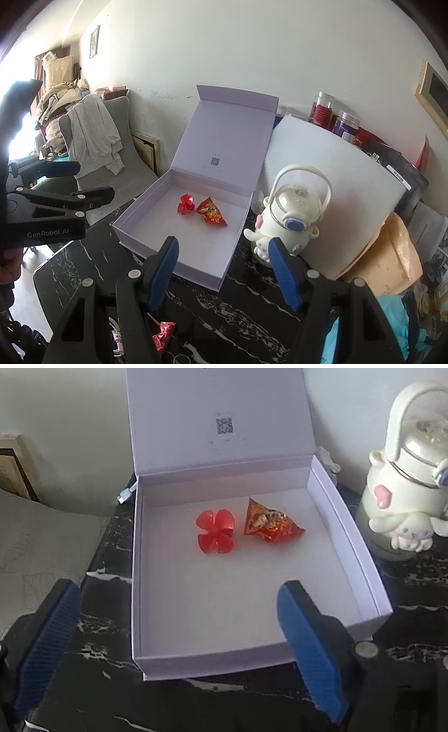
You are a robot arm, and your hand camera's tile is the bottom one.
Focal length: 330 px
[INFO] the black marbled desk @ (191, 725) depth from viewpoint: 26 centimeters
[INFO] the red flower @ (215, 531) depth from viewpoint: 36 centimeters
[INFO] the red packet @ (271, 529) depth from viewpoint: 36 centimeters
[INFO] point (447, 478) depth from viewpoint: 24 centimeters
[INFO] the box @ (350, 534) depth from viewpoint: 33 centimeters
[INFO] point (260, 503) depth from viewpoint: 41 centimeters
